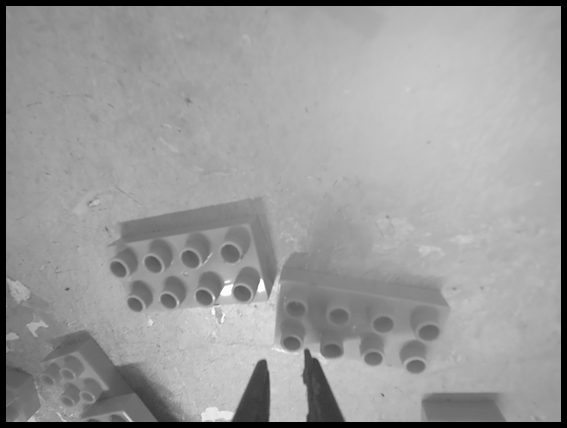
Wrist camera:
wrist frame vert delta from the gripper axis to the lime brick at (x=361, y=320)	up by 0.016 m
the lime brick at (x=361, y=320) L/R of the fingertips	right
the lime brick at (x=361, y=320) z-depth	0.097 m
